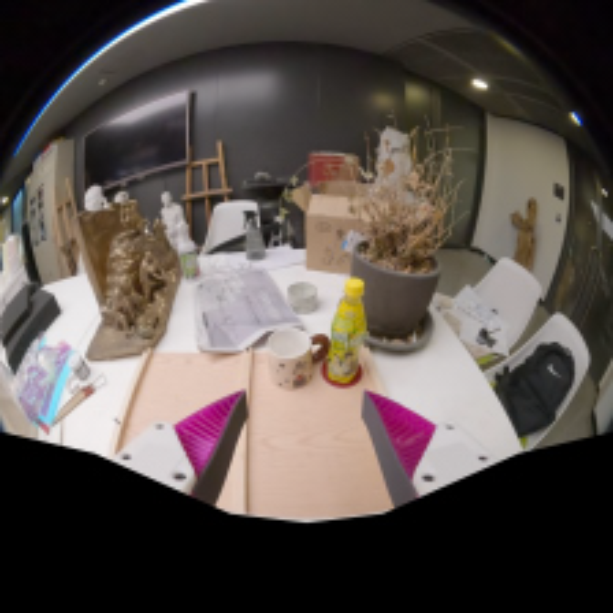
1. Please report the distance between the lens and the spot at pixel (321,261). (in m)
0.867
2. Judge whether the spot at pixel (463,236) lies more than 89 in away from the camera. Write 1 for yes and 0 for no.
1
